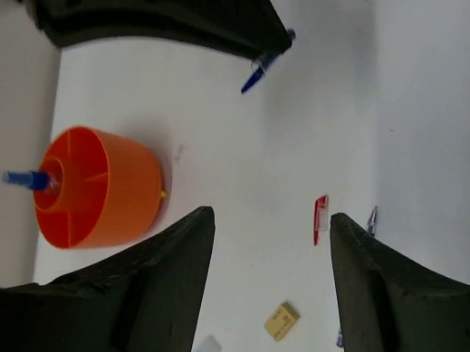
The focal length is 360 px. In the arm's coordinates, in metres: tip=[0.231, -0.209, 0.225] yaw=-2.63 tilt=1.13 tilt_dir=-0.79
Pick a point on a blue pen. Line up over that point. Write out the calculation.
Blue pen: pixel (267, 59)
Spot straight below the gripper: (391, 233)
Offset right in the picture ≈ -0.026 m
Offset up in the picture ≈ 0.097 m
Picture right, in the arm's axes = (cos(yaw), sin(yaw)) = (cos(-2.63), sin(-2.63)) = (-0.872, -0.490)
Picture up, in the arm's axes = (-sin(yaw), cos(yaw)) = (0.490, -0.872)
Move = offset right * picture right + offset up * picture up = -0.026 * (-0.872, -0.490) + 0.097 * (0.490, -0.872) = (0.070, -0.072) m
Goal = tip + move = (0.231, -0.209) + (0.070, -0.072) = (0.301, -0.281) m
Length of the move = sqrt(0.070^2 + (-0.072)^2) = 0.100 m
Lined up to begin with (within 0.02 m)? 0.100 >= 0.02, so no
